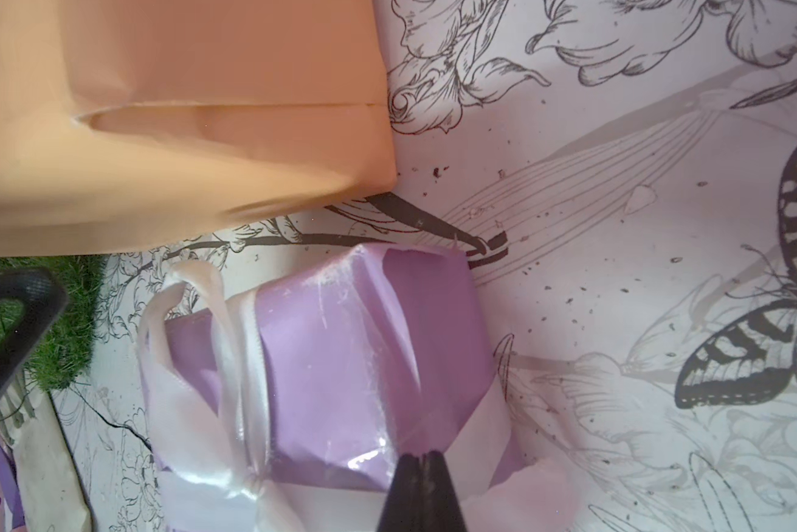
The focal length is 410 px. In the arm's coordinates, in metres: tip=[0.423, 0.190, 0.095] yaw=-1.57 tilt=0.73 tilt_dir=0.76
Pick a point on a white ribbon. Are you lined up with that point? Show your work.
White ribbon: pixel (313, 527)
Going straight down, the gripper lands at: (529, 386)
Error right in the image ≈ -0.038 m
Error up in the image ≈ -0.024 m
Image right, in the arm's axes = (cos(yaw), sin(yaw)) = (cos(-1.57), sin(-1.57)) = (0.001, -1.000)
Image up, in the arm's axes = (-sin(yaw), cos(yaw)) = (1.000, 0.001)
Move = error right × image right + error up × image up = -0.038 × (0.001, -1.000) + (-0.024) × (1.000, 0.001) = (-0.024, 0.038) m
Goal = tip + move = (0.423, 0.190) + (-0.024, 0.038) = (0.399, 0.228) m
Distance to move = √((-0.024)² + 0.038²) = 0.045 m
Lined up (within 0.02 m)? 0.045 ≥ 0.02, so no
